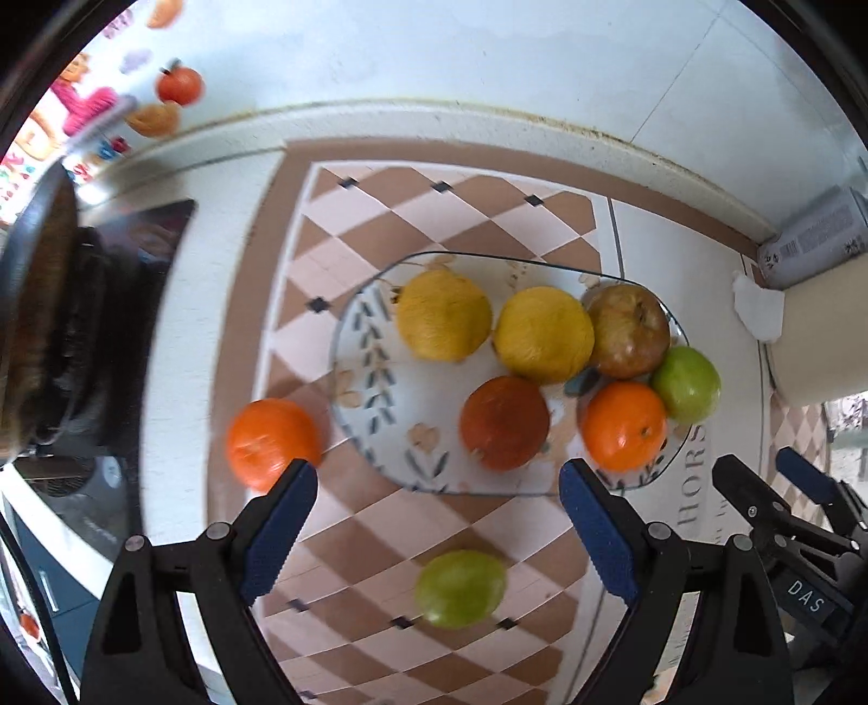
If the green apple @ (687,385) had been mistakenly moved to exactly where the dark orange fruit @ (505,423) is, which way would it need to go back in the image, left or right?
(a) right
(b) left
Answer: a
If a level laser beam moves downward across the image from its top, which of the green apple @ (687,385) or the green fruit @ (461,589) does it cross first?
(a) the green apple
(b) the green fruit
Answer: a
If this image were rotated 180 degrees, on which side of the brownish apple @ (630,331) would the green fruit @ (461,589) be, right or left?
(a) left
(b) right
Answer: b
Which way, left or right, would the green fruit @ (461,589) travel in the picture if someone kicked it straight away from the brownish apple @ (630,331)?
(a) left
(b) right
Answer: a
